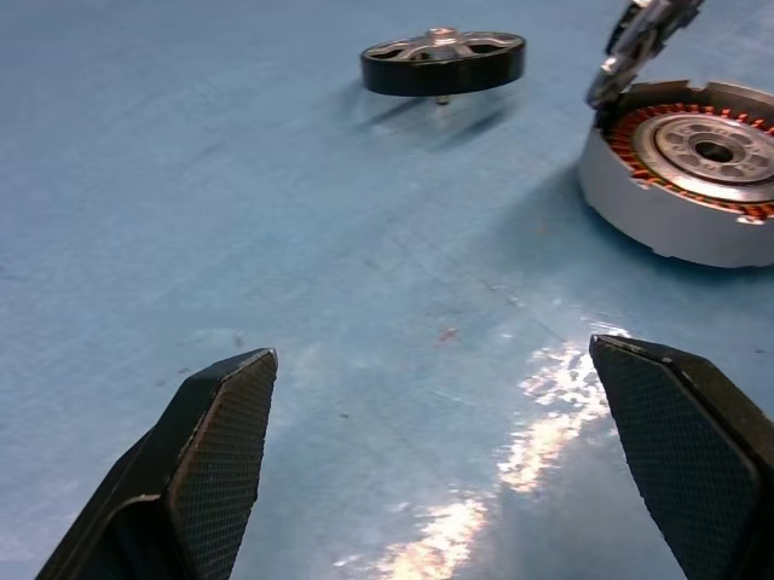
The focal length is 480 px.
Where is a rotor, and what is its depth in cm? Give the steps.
Position in the image: (444, 61)
Edges: (360, 65), (524, 65)
Apparent size = 524 - 360 = 164 px
True size: about 8.0 cm
Depth = focal length * true size / apparent size = 480 * 8.0 / 164 = 23.4 cm
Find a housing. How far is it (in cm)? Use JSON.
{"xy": [691, 163], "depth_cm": 17.7}
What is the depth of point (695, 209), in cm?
16.0
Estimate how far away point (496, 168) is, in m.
0.226
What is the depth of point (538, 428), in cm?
14.5
